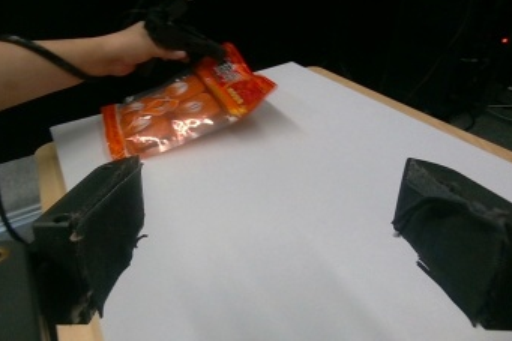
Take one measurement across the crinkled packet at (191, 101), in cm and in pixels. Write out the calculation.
Real size ≈ 25.1 cm
Edges: (109, 145), (251, 71)
Size in the image = √((251 − 109)² + (145 − 71)²) = 160 px
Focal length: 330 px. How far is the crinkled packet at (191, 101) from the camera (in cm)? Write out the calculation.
Depth = focal length × real size ÷ size in the image = 330 × 25.1 ÷ 160 = 51.8 cm
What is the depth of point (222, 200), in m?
0.38
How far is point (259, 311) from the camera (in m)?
0.27
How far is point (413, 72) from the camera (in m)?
1.47
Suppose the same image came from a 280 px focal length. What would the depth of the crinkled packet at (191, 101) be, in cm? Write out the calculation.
Depth = focal length × real size ÷ size in the image = 280 × 25.1 ÷ 160 = 43.9 cm
